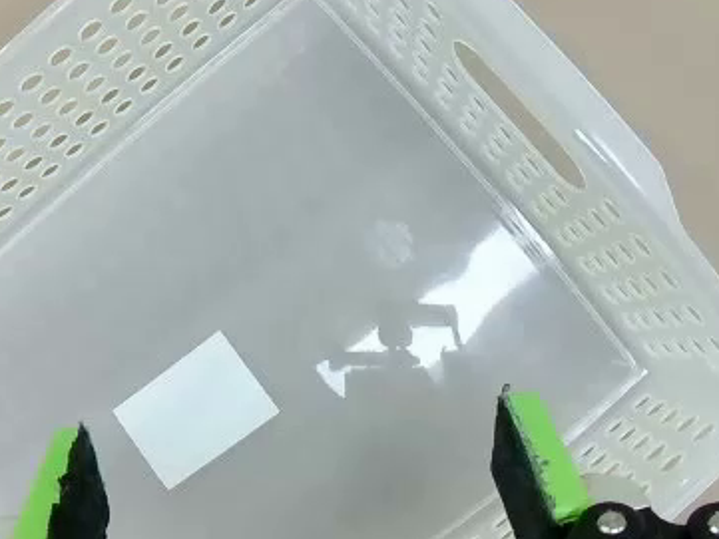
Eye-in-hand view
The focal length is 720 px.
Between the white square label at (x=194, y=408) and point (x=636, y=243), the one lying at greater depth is the white square label at (x=194, y=408).
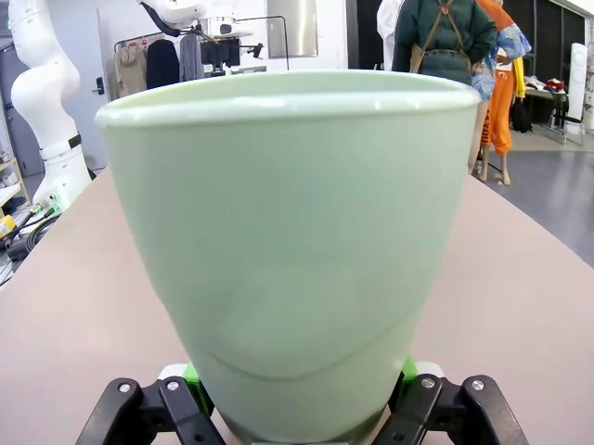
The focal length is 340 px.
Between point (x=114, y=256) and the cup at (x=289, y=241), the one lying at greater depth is point (x=114, y=256).
